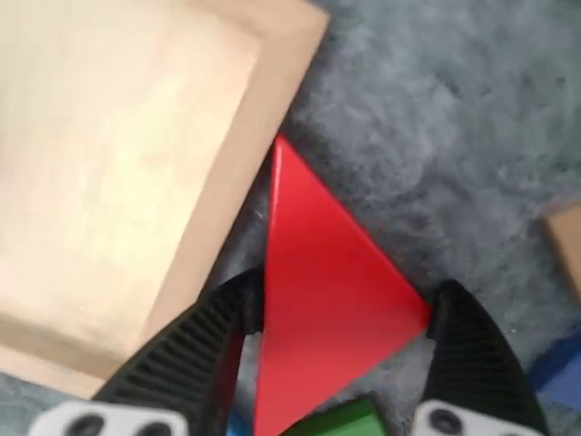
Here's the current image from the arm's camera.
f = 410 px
The point at (x=193, y=381) is less than 2 inches from camera, true? -> no
Work out how far the red triangle at (x=327, y=310) is from the point at (x=241, y=203). I need it in inches. Just the number. -> 1.5
i need the depth for the point at (x=371, y=216)
I need it in inches. Just the number. -> 4.3
